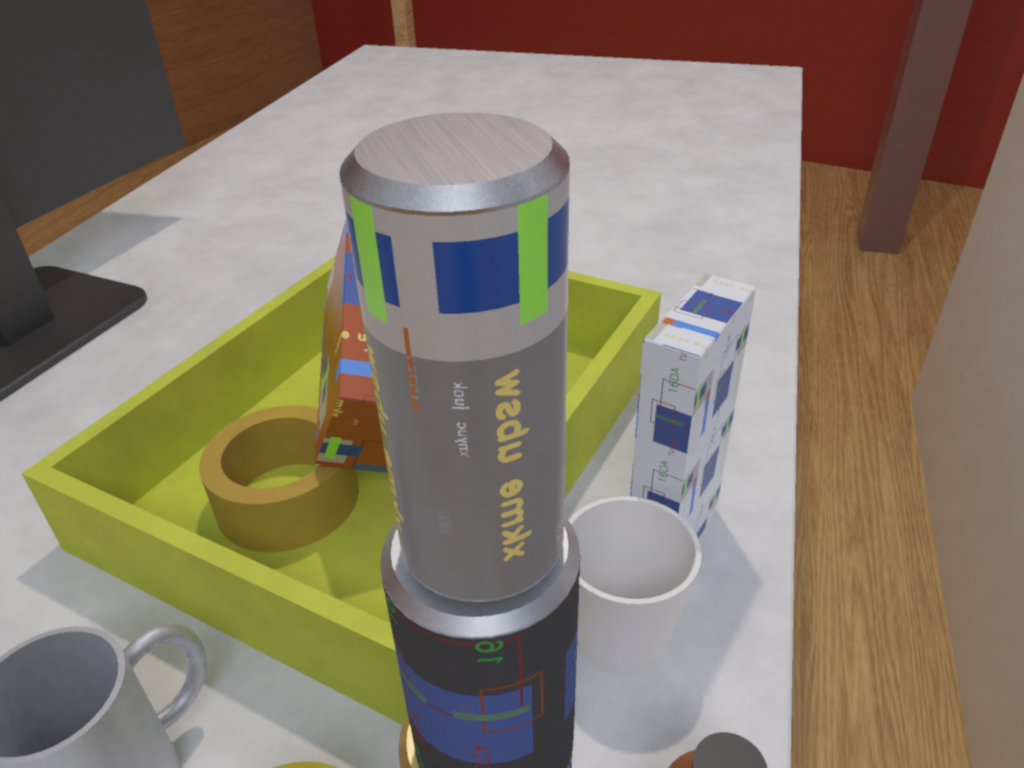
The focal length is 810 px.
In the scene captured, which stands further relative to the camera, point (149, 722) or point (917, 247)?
point (917, 247)

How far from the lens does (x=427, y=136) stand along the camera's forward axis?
0.19m

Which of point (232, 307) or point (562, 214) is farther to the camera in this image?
point (232, 307)

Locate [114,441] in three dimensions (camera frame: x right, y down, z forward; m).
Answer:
(-0.284, 0.041, 0.576)

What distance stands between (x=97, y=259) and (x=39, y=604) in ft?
1.69

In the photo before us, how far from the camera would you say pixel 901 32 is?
8.308 ft

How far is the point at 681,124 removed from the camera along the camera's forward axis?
123.3 centimetres

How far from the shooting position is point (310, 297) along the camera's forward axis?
0.73 metres

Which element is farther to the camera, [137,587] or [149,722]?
[137,587]

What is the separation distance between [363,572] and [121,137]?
23.54 inches

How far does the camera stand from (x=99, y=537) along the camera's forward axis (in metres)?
0.53

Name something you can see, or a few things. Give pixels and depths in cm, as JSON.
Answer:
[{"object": "can", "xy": [487, 667], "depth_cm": 25.0}]

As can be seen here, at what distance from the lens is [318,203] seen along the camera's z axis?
1.04m

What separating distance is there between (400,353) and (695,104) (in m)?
1.24

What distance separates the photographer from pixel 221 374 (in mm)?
653

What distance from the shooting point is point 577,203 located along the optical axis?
1017mm

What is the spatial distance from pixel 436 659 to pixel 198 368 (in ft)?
1.47

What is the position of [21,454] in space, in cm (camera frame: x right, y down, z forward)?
(-40.2, 5.8, 66.0)
